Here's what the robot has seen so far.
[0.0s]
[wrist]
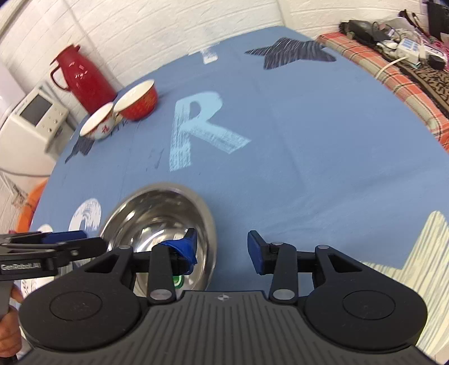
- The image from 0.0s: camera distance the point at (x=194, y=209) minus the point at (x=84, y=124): -29 cm.
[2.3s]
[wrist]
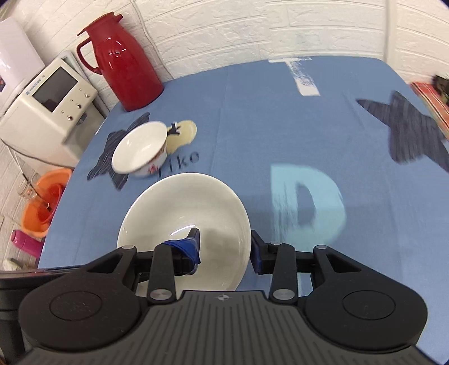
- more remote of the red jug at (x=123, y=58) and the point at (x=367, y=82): The red jug at (x=123, y=58).
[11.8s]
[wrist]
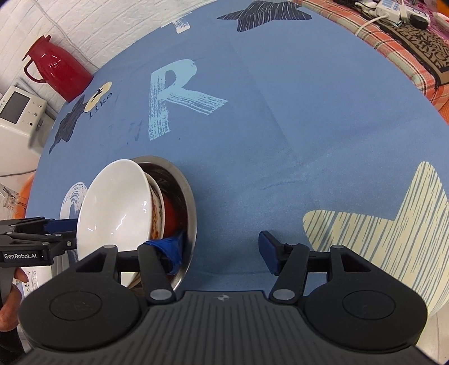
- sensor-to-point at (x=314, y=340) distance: 4 cm.
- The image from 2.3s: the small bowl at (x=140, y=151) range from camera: 38 cm.
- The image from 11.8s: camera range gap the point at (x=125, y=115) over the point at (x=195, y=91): 5 cm.
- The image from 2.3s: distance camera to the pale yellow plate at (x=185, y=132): 40 cm.
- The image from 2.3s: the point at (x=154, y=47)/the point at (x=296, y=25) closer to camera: The point at (x=296, y=25).
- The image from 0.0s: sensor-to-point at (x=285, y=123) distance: 26 cm.
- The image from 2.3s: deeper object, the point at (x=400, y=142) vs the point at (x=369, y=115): The point at (x=369, y=115).
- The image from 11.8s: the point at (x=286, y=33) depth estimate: 28 cm.
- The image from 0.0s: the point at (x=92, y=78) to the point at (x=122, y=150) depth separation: 19 cm.
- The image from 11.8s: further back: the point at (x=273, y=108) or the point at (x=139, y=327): The point at (x=273, y=108).
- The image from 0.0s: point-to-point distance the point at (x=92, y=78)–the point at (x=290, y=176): 74 cm.
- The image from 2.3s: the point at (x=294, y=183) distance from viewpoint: 27 cm.
